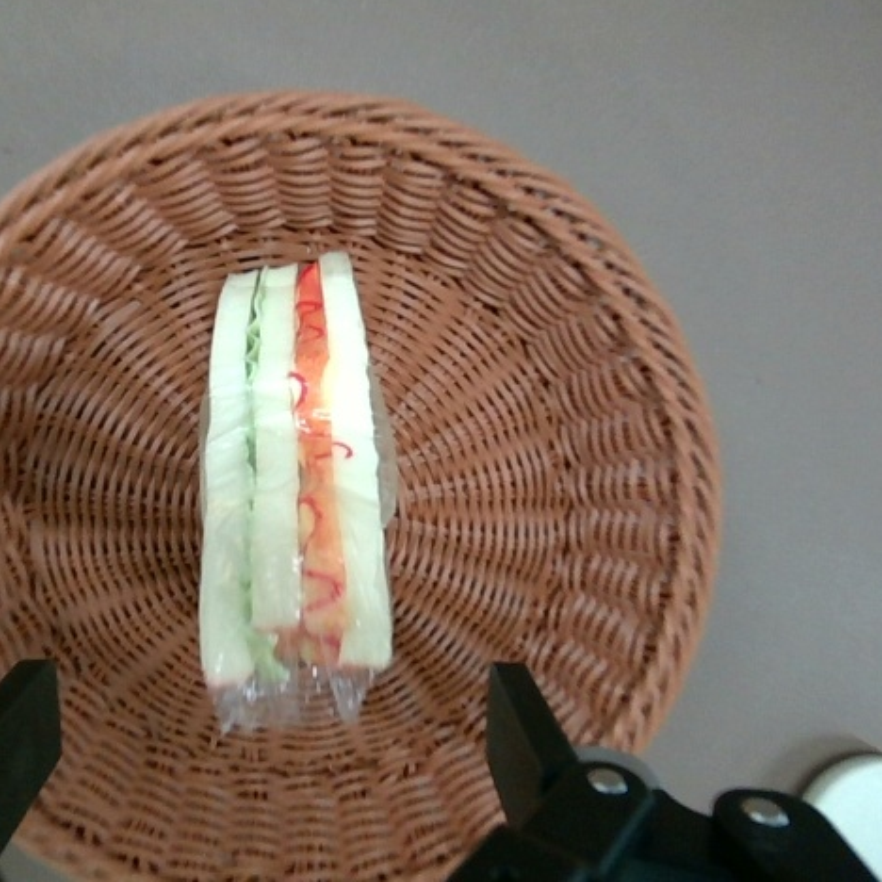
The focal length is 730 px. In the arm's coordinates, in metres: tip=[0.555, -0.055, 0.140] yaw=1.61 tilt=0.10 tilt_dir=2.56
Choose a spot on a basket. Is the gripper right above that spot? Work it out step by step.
Basket: at (6, 409)
Spot straight below the gripper: (279, 650)
Gap right in the picture: about -0.101 m
Gap up in the picture: about 0.056 m
Picture right, in the arm's axes = (cos(yaw), sin(yaw)) = (cos(1.61), sin(1.61)) = (-0.039, 0.999)
Picture up, in the arm's axes = (-sin(yaw), cos(yaw)) = (-0.999, -0.039)
Move = gap right * picture right + gap up * picture up = -0.101 * (-0.039, 0.999) + 0.056 * (-0.999, -0.039) = (-0.052, -0.103) m
New position = tip + move = (0.555, -0.055) + (-0.052, -0.103) = (0.503, -0.158) m
Length of the move = sqrt((-0.052)^2 + (-0.103)^2) = 0.115 m
Lined up (within 0.02 m)? 0.115 >= 0.02, so no
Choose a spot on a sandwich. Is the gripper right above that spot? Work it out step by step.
Sandwich: at (294, 487)
Spot straight below the gripper: (279, 650)
Gap right in the picture: about 0.005 m
Gap up in the picture: about 0.039 m
Picture right, in the arm's axes = (cos(yaw), sin(yaw)) = (cos(1.61), sin(1.61)) = (-0.039, 0.999)
Picture up, in the arm's axes = (-sin(yaw), cos(yaw)) = (-0.999, -0.039)
Move = gap right * picture right + gap up * picture up = 0.005 * (-0.039, 0.999) + 0.039 * (-0.999, -0.039) = (-0.039, 0.003) m
New position = tip + move = (0.555, -0.055) + (-0.039, 0.003) = (0.516, -0.052) m
Length of the move = sqrt((-0.039)^2 + 0.003^2) = 0.039 m
Lined up (within 0.02 m)? 0.039 >= 0.02, so no
